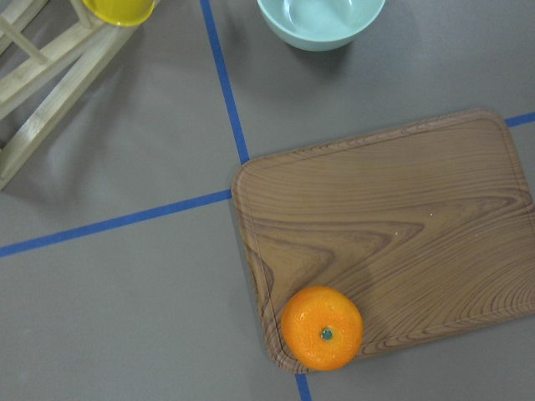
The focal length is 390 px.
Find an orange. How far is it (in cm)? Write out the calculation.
Location: (322, 326)
Endpoints: (299, 292), (346, 362)
Apparent span = √((346 - 299)² + (362 - 292)²) = 84 px
True span ≈ 7.1 cm
Depth = focal length × true span / apparent span = 390 × 7.1 / 84 = 33.0 cm
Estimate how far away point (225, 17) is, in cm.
43.8
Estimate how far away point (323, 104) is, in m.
0.425
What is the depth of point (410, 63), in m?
0.433
